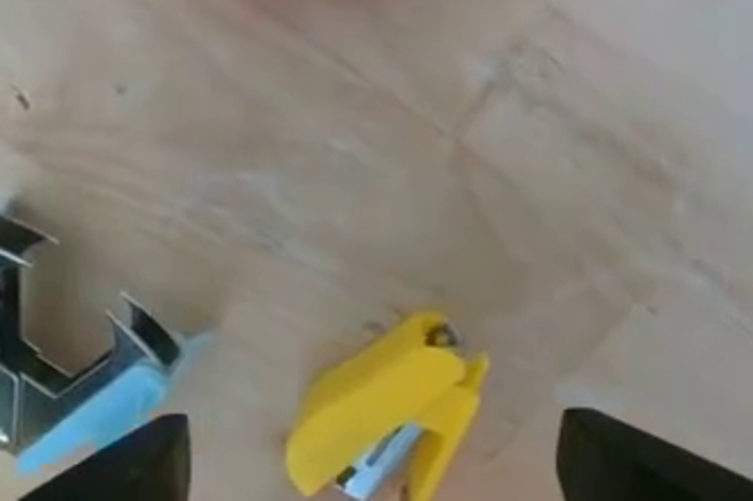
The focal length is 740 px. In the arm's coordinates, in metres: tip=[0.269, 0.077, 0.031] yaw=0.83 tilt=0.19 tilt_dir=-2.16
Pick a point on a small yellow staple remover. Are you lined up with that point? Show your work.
Small yellow staple remover: at (385, 422)
Where the gripper would land: (385, 365)
Offset right in the image ≈ 0.001 m
Offset up in the image ≈ -0.011 m
Image right, in the arm's axes = (cos(yaw), sin(yaw)) = (cos(0.83), sin(0.83)) = (0.675, 0.738)
Image up, in the arm's axes = (-sin(yaw), cos(yaw)) = (-0.738, 0.675)
Move = offset right × image right + offset up × image up = 0.001 × (0.675, 0.738) + (-0.011) × (-0.738, 0.675) = (0.009, -0.007) m
New position = tip + move = (0.269, 0.077) + (0.009, -0.007) = (0.278, 0.070) m
Distance to move = √(0.009² + (-0.007)²) = 0.011 m
Lined up (within 0.02 m)? 0.011 < 0.02, so yes
